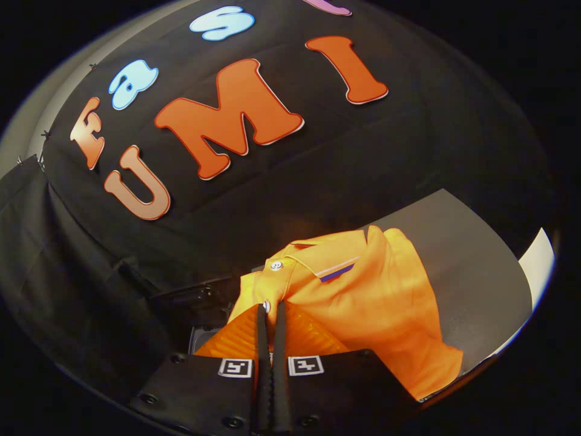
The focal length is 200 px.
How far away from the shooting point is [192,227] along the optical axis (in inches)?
29.64

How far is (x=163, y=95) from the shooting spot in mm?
431

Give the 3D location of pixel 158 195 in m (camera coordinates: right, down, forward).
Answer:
(-0.531, -0.109, 0.651)

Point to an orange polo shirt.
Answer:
[363,297]

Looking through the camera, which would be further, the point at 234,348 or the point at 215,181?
the point at 215,181

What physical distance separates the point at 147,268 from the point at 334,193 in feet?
3.342

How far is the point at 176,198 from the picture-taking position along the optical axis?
26.36 inches

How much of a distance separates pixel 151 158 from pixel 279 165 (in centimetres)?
48.8

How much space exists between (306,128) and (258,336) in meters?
0.635

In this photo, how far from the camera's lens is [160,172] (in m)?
0.598

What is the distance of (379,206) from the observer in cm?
76.3

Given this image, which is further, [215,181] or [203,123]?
[215,181]

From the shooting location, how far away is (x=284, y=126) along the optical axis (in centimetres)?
55.8

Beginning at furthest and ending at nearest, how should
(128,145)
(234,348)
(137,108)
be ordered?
(128,145) > (137,108) > (234,348)

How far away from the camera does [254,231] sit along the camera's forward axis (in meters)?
0.783

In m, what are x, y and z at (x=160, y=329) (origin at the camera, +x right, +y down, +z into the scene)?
(-0.685, 0.705, 0.699)

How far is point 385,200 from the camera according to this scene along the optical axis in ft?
2.454

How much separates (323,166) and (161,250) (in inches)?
34.40
